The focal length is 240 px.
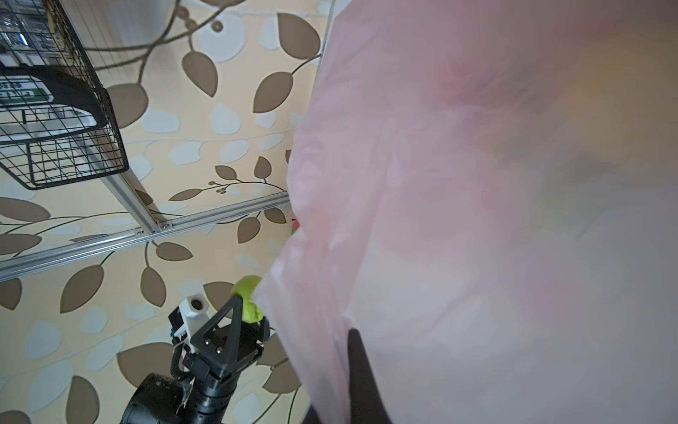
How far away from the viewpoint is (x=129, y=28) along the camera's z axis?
330mm

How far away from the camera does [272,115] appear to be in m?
0.567

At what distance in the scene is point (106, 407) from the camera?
1.769 feet

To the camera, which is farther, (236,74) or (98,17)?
(236,74)

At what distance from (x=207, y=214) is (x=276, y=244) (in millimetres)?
240

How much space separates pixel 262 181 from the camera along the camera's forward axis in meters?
0.772

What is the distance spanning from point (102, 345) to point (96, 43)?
0.641 m

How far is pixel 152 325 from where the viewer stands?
2.064 ft

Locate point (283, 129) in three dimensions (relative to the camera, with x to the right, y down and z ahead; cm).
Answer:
(-16.3, -18.8, 62.1)

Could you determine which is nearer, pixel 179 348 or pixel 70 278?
pixel 179 348

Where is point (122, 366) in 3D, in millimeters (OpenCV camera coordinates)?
(-546, 366, 576)

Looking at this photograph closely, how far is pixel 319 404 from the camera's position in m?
0.062

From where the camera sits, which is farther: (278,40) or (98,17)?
(278,40)

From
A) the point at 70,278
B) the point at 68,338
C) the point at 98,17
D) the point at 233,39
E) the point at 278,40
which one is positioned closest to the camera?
the point at 98,17

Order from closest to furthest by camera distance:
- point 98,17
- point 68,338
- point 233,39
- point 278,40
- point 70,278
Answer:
point 98,17 < point 233,39 < point 278,40 < point 68,338 < point 70,278

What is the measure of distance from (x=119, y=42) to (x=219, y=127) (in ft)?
0.665

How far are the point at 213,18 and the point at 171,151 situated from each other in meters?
0.290

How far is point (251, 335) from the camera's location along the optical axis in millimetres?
382

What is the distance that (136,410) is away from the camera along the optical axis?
32.5 cm

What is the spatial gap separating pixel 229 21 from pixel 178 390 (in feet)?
1.756

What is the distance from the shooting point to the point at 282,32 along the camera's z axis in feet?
1.386

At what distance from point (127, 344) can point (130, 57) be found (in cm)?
63.0

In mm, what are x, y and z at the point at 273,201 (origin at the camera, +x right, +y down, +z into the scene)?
(-267, -17, 876)
